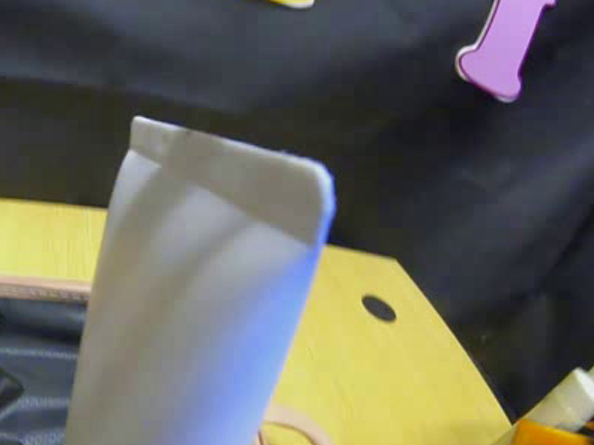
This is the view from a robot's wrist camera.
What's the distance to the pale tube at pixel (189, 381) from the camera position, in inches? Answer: 2.4 inches
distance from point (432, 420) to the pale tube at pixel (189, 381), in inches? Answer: 18.6 inches
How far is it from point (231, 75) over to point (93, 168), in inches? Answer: 7.6 inches
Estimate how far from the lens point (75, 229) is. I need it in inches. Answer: 19.0 inches
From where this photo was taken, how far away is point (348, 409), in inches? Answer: 16.0 inches
